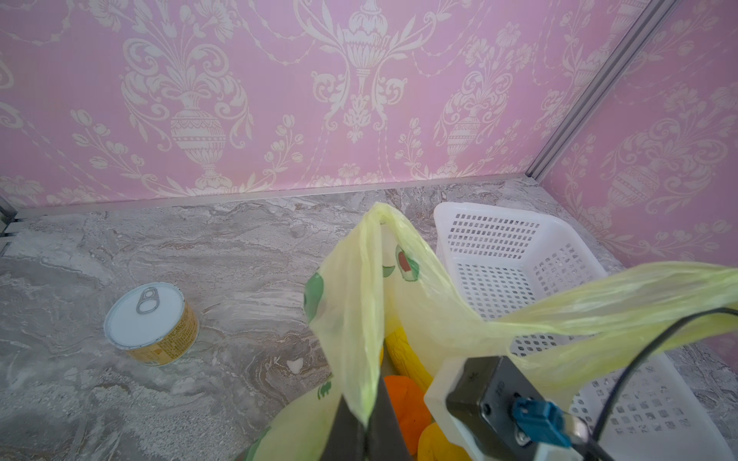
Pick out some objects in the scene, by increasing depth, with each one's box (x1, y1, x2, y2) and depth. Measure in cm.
tin can: [104, 282, 199, 366]; 29.3 cm
white plastic basket: [434, 202, 735, 461]; 53.3 cm

